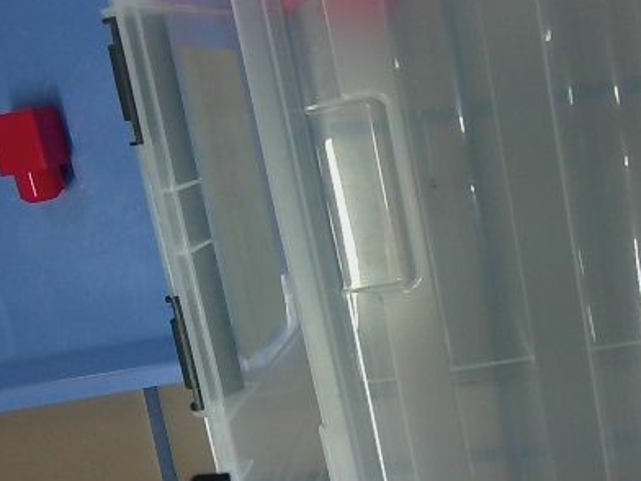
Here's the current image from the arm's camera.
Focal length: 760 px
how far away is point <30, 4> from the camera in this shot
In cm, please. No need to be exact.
49 cm
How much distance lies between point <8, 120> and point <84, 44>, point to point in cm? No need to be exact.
6 cm
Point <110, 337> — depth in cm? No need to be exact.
54 cm
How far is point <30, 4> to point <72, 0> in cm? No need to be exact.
3 cm
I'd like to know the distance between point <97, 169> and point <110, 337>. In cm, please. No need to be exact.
12 cm
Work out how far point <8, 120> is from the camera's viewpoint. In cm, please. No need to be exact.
48 cm
